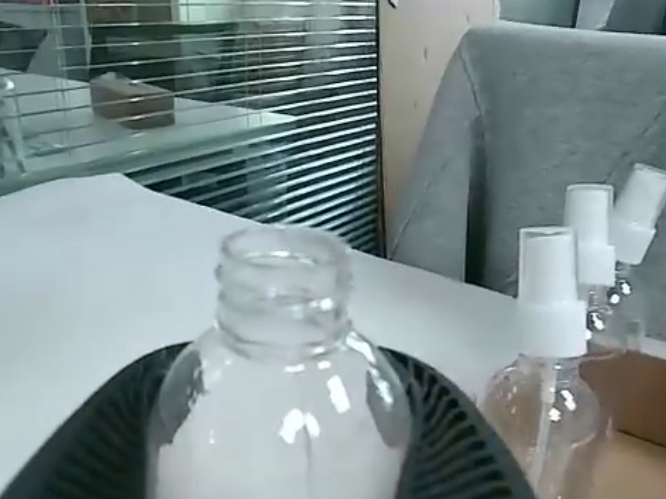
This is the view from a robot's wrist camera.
Input: Work out how far point (385, 337) is from the camera's viewpoint. Reply in plain English.
Output: Seen from the camera, point (385, 337) lies at a depth of 44.2 centimeters.
Input: Distance of point (3, 147) relative to point (532, 167)? Reply in plain English.
Output: The real-world distance between point (532, 167) and point (3, 147) is approximately 57.9 centimeters.
Input: quick q: point (65, 205) under 50 centimeters from the cam?
Output: nope
Input: How much is the distance from point (65, 205) to point (491, 119)? Reply in plain English.
Output: The Euclidean distance from point (65, 205) to point (491, 119) measures 45.1 centimeters.
Input: Does the camera see point (408, 186) from a shorter distance than point (3, 385)?
Output: nope
